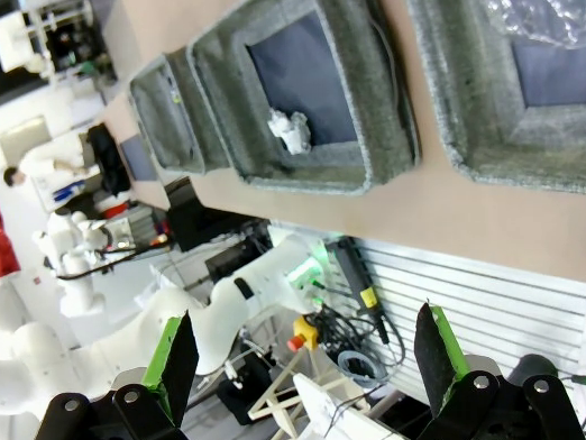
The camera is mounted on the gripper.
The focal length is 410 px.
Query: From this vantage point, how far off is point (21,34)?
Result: Around 352.7 cm.
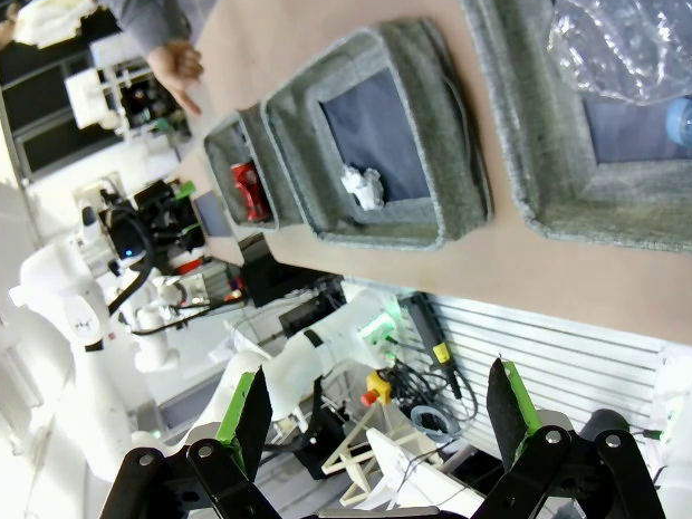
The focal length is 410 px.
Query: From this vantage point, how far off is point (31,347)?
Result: Around 280.8 cm.
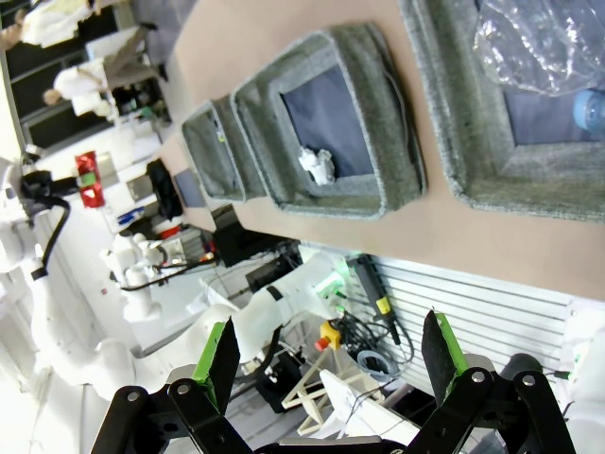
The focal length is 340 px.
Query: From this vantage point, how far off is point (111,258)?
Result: Around 154.2 cm.
